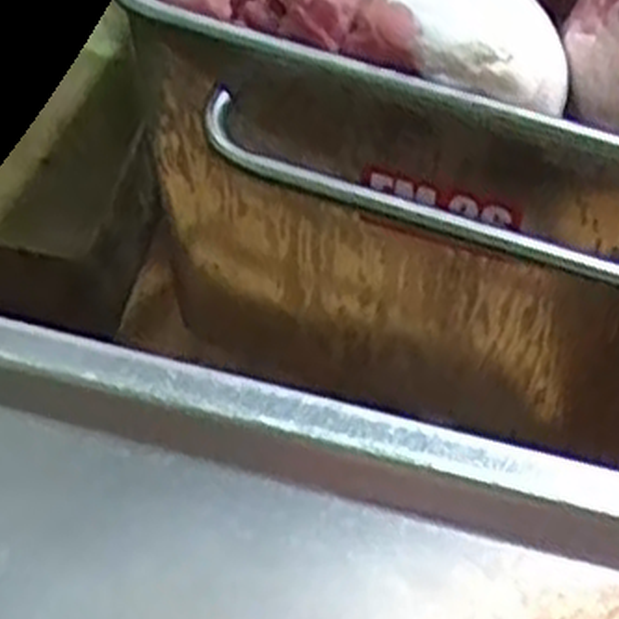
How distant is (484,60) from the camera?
843 millimetres

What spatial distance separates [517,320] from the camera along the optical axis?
40.93 inches

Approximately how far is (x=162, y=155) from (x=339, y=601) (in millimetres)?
594

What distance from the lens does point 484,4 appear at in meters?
0.849

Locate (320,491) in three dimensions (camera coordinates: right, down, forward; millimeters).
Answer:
(6, 93, 577)

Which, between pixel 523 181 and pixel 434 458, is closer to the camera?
pixel 434 458

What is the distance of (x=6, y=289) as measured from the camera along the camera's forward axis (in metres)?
1.467

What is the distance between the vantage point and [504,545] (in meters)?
0.558

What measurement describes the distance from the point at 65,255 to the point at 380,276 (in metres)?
0.528

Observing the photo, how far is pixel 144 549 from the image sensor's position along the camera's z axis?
22.09 inches

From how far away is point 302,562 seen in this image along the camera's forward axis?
1.823 ft

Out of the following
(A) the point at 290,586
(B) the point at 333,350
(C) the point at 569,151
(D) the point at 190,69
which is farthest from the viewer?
(B) the point at 333,350

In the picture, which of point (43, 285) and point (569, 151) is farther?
point (43, 285)

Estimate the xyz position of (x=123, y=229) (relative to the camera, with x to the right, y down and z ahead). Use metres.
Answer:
(-0.230, -0.098, 1.453)

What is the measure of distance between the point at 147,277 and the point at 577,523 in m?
1.037

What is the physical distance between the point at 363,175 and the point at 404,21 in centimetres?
14.6

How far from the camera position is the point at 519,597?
1.784ft

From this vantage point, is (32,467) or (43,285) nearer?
(32,467)

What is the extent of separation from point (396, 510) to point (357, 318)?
1.956 feet

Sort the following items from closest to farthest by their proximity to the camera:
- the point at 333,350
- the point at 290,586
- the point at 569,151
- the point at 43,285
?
the point at 290,586, the point at 569,151, the point at 333,350, the point at 43,285

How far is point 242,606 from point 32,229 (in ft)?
3.154

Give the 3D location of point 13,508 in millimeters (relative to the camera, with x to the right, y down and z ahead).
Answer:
(-147, 99, 574)

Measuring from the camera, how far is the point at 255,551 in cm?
55.8
